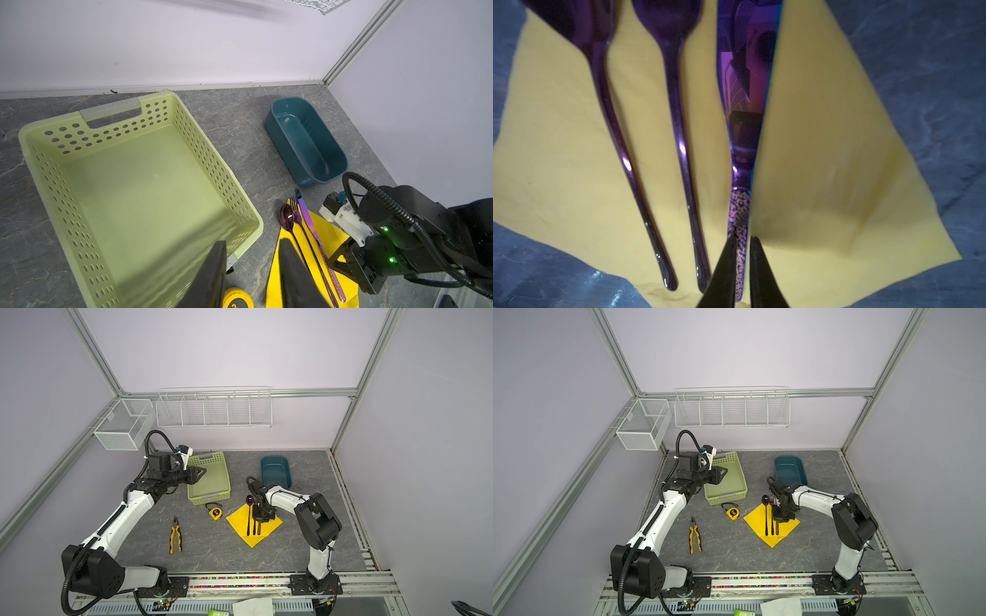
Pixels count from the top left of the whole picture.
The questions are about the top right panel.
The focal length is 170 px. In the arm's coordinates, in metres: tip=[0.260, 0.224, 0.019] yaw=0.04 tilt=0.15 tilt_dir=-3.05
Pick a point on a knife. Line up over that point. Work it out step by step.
Knife: pixel (742, 127)
Spot straight below the gripper: (740, 247)
Error right in the picture ~ 0.001 m
Error up in the picture ~ 0.063 m
Picture right, in the arm's axes = (cos(yaw), sin(yaw)) = (cos(0.04), sin(0.04)) = (0.999, 0.040)
Picture up, in the arm's axes = (-sin(yaw), cos(yaw)) = (-0.040, 0.999)
Move = error right * picture right + error up * picture up = 0.001 * (0.999, 0.040) + 0.063 * (-0.040, 0.999) = (-0.002, 0.063) m
Target = tip + move = (0.260, 0.224) + (-0.002, 0.063) = (0.258, 0.287) m
Distance to move = sqrt((-0.002)**2 + 0.063**2) = 0.063 m
Lined up already (within 0.02 m)? 0.063 >= 0.02, so no
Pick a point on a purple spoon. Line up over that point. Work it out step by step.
Purple spoon: pixel (612, 127)
Spot straight below the gripper: (740, 247)
Error right in the picture ~ -0.057 m
Error up in the picture ~ 0.060 m
Picture right, in the arm's axes = (cos(yaw), sin(yaw)) = (cos(0.04), sin(0.04)) = (0.999, 0.040)
Picture up, in the arm's axes = (-sin(yaw), cos(yaw)) = (-0.040, 0.999)
Move = error right * picture right + error up * picture up = -0.057 * (0.999, 0.040) + 0.060 * (-0.040, 0.999) = (-0.059, 0.058) m
Target = tip + move = (0.260, 0.224) + (-0.059, 0.058) = (0.201, 0.282) m
Distance to move = sqrt((-0.059)**2 + 0.058**2) = 0.083 m
Lined up already (within 0.02 m)? 0.083 >= 0.02, so no
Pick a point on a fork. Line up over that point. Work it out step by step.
Fork: pixel (679, 127)
Spot straight below the gripper: (740, 247)
Error right in the picture ~ -0.026 m
Error up in the picture ~ 0.062 m
Picture right, in the arm's axes = (cos(yaw), sin(yaw)) = (cos(0.04), sin(0.04)) = (0.999, 0.040)
Picture up, in the arm's axes = (-sin(yaw), cos(yaw)) = (-0.040, 0.999)
Move = error right * picture right + error up * picture up = -0.026 * (0.999, 0.040) + 0.062 * (-0.040, 0.999) = (-0.028, 0.061) m
Target = tip + move = (0.260, 0.224) + (-0.028, 0.061) = (0.232, 0.285) m
Distance to move = sqrt((-0.028)**2 + 0.061**2) = 0.067 m
Lined up already (within 0.02 m)? 0.067 >= 0.02, so no
